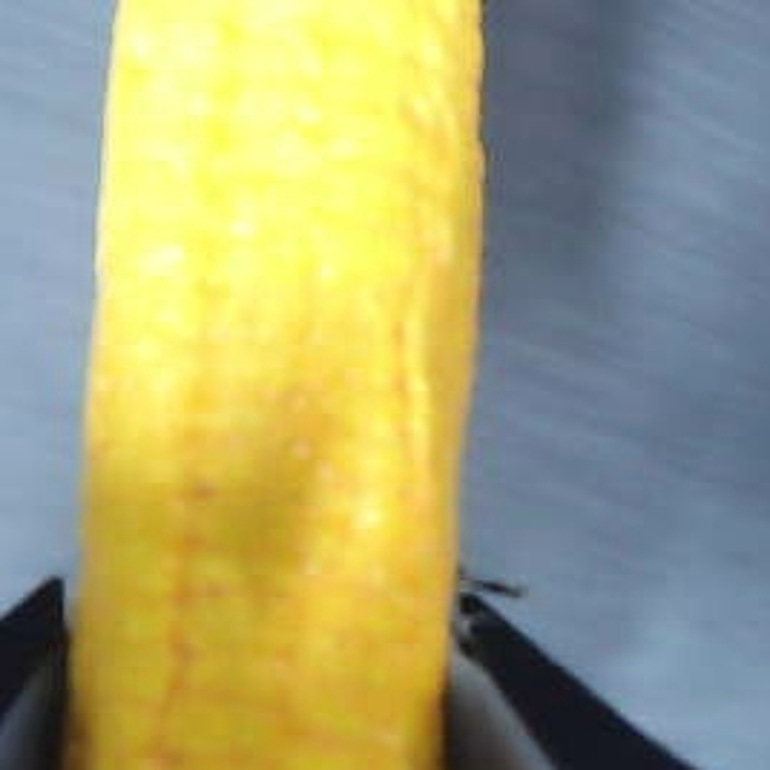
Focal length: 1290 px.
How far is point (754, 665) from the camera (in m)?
0.160
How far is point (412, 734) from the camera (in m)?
0.102
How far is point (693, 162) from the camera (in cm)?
15.8
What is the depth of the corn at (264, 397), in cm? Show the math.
Physical span: about 3.1 cm
Edge pixels: (91, 381), (466, 417)
Apparent span = sqrt((466 - 91)^2 + (417 - 381)^2) = 377 px
Depth = focal length * physical span / apparent span = 1290 * 3.1 / 377 = 10.6 cm
